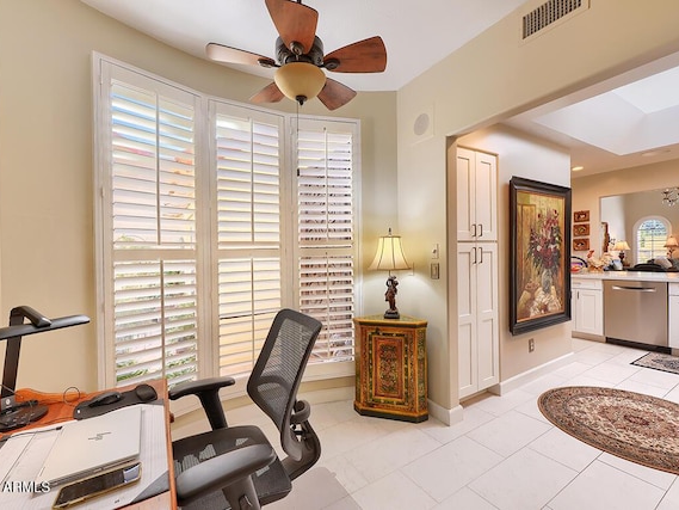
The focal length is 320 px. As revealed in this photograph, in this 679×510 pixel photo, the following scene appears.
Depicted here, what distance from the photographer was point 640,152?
4.00 metres

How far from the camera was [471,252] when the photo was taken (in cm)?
282

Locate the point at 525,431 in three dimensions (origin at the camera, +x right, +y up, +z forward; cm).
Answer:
(143, -136, 243)

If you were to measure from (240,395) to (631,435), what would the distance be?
9.88 ft

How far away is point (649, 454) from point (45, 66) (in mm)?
4402

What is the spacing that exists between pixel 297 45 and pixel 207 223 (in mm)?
1414

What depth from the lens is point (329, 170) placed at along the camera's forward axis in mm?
2839

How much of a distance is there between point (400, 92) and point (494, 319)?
7.49 feet

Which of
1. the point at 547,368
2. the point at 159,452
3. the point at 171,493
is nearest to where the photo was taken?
the point at 171,493

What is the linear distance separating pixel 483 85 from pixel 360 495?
2674 millimetres

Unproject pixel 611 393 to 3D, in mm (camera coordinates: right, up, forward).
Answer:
(2594, -1320, 3000)

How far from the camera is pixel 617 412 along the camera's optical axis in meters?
2.66

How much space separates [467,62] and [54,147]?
2.64 meters

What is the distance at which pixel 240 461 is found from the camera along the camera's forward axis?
3.10 ft

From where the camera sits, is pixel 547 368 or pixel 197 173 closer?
pixel 197 173

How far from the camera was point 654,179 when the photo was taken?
4.61 metres

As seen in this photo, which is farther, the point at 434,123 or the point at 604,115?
the point at 604,115

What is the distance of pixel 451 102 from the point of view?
94.8 inches

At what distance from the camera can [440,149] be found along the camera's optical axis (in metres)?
2.53

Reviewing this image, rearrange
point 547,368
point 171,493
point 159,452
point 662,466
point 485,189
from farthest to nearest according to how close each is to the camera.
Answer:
point 547,368
point 485,189
point 662,466
point 159,452
point 171,493

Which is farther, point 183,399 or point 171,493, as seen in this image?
point 183,399

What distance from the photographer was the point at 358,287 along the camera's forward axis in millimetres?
2977

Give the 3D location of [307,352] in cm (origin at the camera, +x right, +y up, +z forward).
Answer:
(-13, -39, 127)
